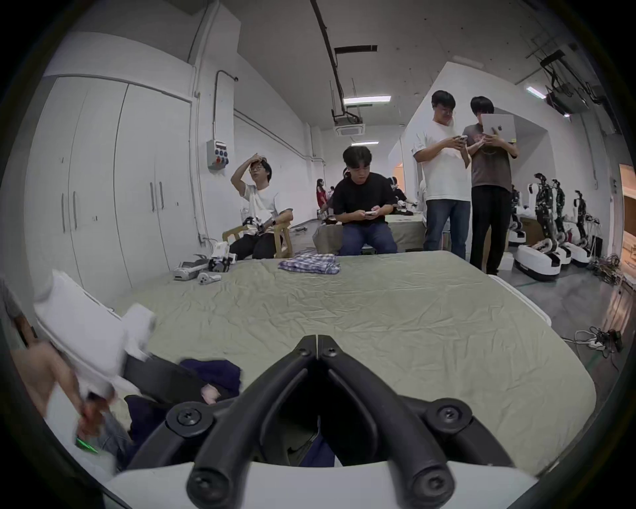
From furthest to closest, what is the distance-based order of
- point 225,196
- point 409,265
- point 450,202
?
point 225,196
point 450,202
point 409,265

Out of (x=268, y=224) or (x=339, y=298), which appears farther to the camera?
(x=268, y=224)

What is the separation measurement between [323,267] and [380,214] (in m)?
0.693

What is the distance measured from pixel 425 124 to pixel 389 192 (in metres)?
3.578

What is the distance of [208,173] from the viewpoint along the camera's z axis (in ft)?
6.677

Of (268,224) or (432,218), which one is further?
(268,224)

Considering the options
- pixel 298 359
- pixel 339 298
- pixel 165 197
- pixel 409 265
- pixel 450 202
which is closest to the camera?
pixel 298 359

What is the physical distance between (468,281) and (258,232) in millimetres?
1521

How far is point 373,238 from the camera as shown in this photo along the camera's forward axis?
132.1cm

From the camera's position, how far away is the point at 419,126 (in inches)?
139.35

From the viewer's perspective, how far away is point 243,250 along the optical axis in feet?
5.022

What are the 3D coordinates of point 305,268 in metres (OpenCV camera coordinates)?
(-0.060, 0.069, 0.938)

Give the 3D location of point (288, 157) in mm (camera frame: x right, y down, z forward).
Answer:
(-1124, -3752, 6571)

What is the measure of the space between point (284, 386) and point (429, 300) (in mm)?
598

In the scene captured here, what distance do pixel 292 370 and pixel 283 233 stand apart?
62.32 inches

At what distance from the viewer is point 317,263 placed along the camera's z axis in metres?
0.979

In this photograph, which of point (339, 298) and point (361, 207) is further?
point (361, 207)

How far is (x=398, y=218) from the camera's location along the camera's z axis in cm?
277.4

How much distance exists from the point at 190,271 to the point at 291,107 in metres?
8.579

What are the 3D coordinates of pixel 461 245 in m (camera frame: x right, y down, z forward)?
(1.209, -0.081, 1.290)

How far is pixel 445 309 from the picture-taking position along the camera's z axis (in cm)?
46.2

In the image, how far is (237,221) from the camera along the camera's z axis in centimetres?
265.1

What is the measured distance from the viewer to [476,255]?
1.310 metres
